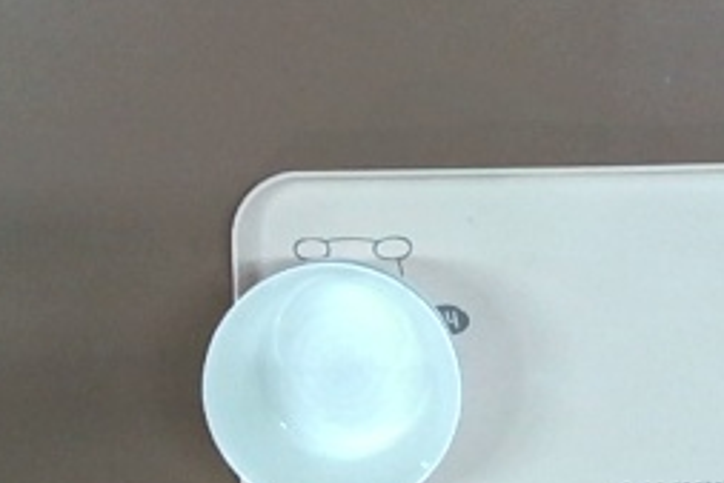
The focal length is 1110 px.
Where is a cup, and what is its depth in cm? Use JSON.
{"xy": [333, 378], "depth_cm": 55.1}
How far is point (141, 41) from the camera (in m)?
0.56
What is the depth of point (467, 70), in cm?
55.5
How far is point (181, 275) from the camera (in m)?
0.56
